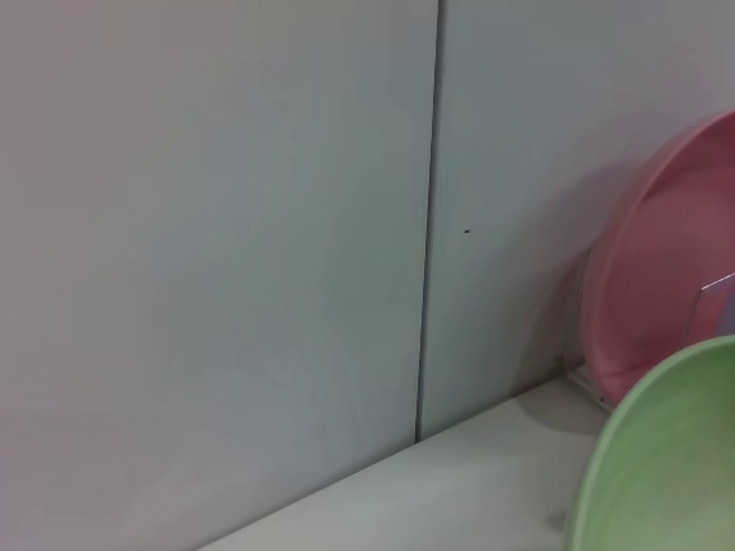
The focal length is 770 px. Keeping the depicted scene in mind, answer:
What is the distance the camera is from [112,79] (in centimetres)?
27.7

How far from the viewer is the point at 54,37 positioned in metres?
0.260

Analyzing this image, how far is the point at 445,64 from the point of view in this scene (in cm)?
36.1

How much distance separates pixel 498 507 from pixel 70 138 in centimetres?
29.6

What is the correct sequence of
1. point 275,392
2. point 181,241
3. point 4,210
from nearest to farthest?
point 4,210 < point 181,241 < point 275,392

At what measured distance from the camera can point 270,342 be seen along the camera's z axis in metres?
0.373

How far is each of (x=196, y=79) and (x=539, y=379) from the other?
1.081 feet

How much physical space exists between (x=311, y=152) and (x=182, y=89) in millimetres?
66

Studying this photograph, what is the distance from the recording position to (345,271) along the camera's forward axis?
0.381 meters

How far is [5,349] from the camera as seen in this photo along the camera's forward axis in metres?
0.298

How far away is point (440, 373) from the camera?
46.1cm

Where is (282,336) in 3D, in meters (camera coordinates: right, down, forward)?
(-0.041, 0.030, 0.376)

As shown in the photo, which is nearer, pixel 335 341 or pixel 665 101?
pixel 335 341

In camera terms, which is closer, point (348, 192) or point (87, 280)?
point (87, 280)

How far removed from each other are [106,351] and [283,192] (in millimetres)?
100

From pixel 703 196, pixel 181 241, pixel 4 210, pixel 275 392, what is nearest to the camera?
pixel 4 210

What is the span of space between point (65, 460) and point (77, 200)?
119 mm

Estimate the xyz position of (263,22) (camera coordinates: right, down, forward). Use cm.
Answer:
(-4.0, -9.8, 30.0)

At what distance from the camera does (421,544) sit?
0.412 m

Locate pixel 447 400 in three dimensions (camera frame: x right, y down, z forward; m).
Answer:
(0.049, 0.077, 0.479)

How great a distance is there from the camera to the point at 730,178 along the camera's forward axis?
45.9cm
